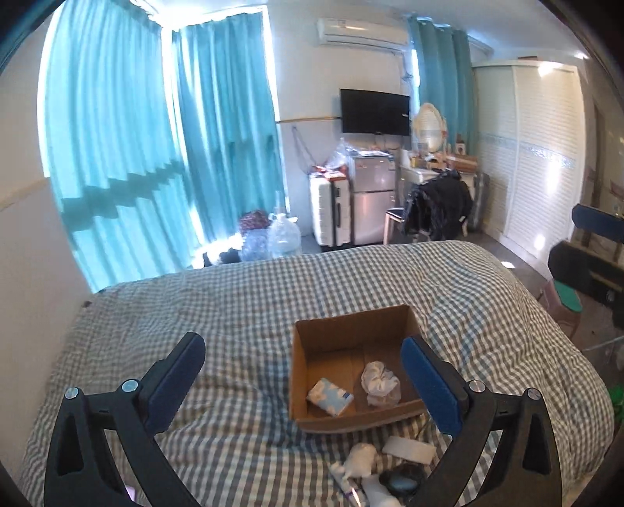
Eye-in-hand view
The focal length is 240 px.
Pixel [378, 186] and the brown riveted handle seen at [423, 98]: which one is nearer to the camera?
Not visible.
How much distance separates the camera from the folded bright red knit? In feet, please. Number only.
Can't see any folded bright red knit.
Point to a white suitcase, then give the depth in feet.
[332, 213], 6.4 ft
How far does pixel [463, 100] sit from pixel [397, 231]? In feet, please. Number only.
6.5
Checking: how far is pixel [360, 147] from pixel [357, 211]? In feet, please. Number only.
2.1
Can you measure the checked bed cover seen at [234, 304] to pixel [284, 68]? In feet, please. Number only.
7.0
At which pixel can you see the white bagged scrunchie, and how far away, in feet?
[380, 380], 1.2 ft
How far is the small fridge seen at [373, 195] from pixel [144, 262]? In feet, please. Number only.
6.0
